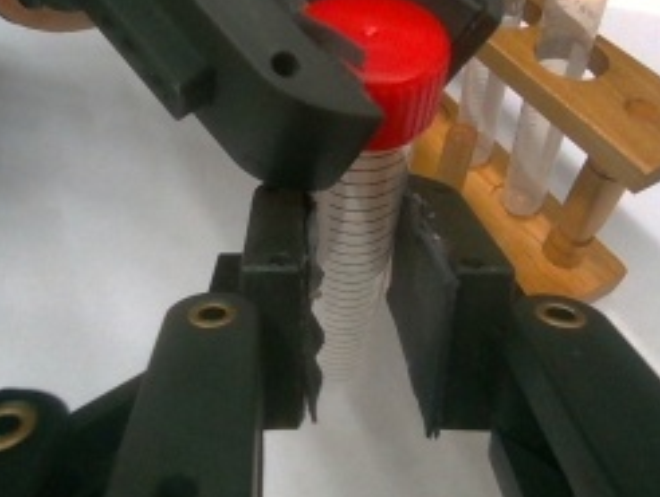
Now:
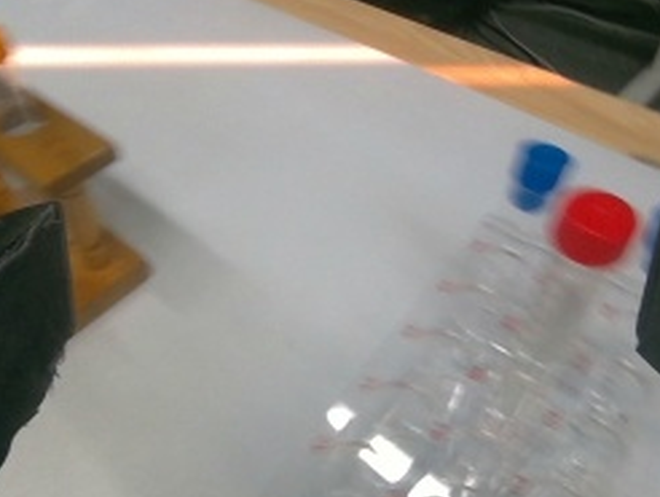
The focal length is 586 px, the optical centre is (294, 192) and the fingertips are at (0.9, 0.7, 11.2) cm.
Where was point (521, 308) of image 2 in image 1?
out of view
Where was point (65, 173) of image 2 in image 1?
out of view
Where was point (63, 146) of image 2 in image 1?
[653, 114]
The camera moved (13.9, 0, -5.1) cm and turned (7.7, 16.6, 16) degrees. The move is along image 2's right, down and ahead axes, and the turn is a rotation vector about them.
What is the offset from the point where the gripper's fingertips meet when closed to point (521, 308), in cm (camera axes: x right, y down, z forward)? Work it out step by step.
Match in image 1: out of view, so can't triangulate
Estimated depth ≈ 20.0 cm
Right of the camera = (x − centre x) × depth / focal length = (521 − 294) × 20.0 / 586 = 7.7 cm
Down from the camera = (y − centre y) × depth / focal length = (308 − 192) × 20.0 / 586 = 4.0 cm
From the fingertips = (right, down, depth) − fingertips = (7.7, 4.0, 20.0) − (0.9, 0.7, 11.2) = (6.8, 3.3, 8.8) cm
Between the fingers? no
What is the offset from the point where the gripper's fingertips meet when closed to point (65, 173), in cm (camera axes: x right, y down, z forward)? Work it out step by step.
Match in image 1: out of view, so can't triangulate
Estimated depth ≈ 22.9 cm
Right of the camera = (x − centre x) × depth / focal length = (65 − 294) × 22.9 / 586 = -8.9 cm
Down from the camera = (y − centre y) × depth / focal length = (173 − 192) × 22.9 / 586 = -0.7 cm
From the fingertips = (right, down, depth) − fingertips = (-8.9, -0.7, 22.9) − (0.9, 0.7, 11.2) = (-9.8, -1.4, 11.7) cm
Between the fingers? no
